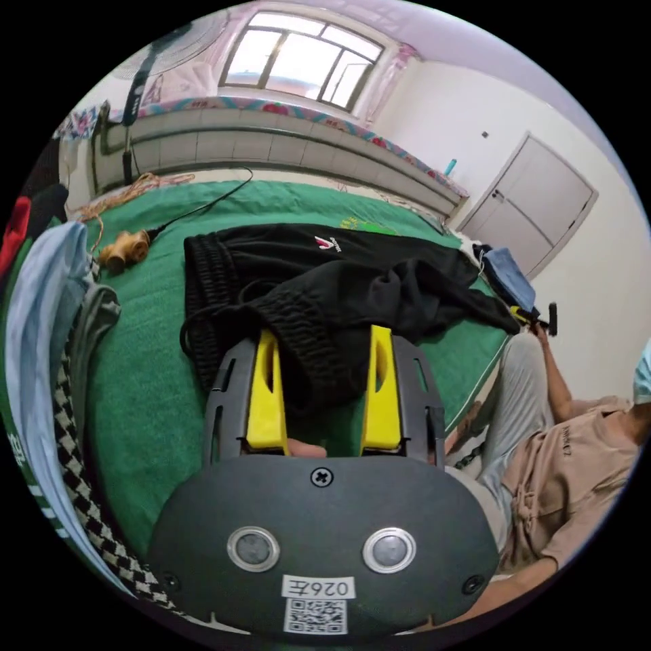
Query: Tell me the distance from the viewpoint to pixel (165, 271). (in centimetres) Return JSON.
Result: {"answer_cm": 23.7}
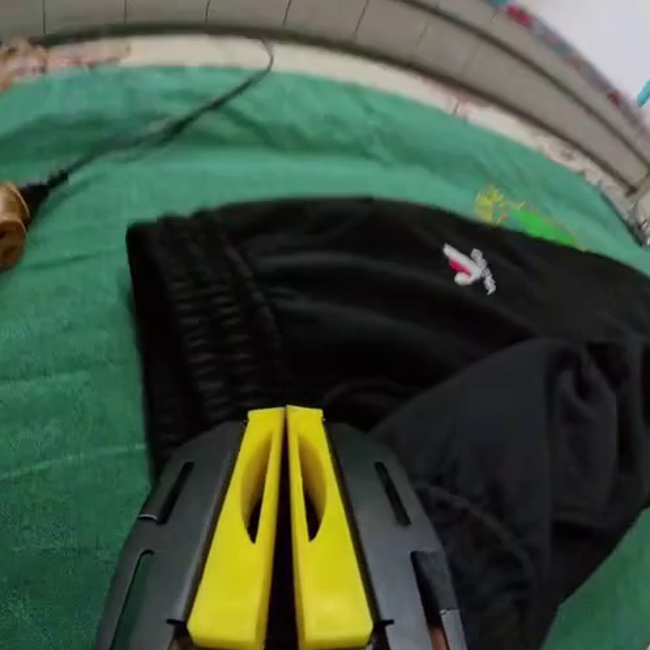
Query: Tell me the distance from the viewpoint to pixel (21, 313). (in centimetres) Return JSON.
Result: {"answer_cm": 19.1}
